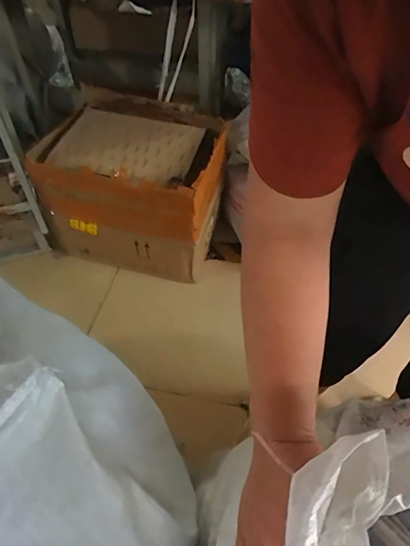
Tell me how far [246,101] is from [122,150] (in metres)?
1.174

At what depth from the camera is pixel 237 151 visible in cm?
136.0

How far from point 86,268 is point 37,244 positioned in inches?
7.28

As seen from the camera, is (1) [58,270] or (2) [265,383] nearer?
(2) [265,383]

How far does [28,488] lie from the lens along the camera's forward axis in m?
0.358

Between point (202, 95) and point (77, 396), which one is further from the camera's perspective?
point (202, 95)

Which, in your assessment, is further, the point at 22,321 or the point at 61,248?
the point at 61,248

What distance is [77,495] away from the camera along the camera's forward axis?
36.9 centimetres

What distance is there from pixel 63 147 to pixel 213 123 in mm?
493

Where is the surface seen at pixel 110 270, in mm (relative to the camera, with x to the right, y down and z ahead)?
(-331, -7, 1329)

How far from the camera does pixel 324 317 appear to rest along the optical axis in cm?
36.8

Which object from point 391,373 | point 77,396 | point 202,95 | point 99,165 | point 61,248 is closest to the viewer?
point 77,396

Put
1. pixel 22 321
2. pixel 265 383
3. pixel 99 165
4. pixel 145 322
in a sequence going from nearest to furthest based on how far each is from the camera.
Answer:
pixel 265 383 → pixel 22 321 → pixel 99 165 → pixel 145 322

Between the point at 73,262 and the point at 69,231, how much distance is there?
0.177 m

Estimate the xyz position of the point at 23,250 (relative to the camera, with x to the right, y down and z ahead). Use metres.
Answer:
(-0.631, -0.079, 1.324)

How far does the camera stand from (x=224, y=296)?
4.300 ft

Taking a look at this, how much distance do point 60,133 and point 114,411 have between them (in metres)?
0.900

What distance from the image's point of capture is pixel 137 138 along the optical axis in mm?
1198

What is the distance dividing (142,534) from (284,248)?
34.5cm

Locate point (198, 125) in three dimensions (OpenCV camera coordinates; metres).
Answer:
(-0.020, -0.497, 1.277)

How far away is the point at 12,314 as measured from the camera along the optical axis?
55.6cm

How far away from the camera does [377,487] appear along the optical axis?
10.00 inches

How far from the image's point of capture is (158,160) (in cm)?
116.6
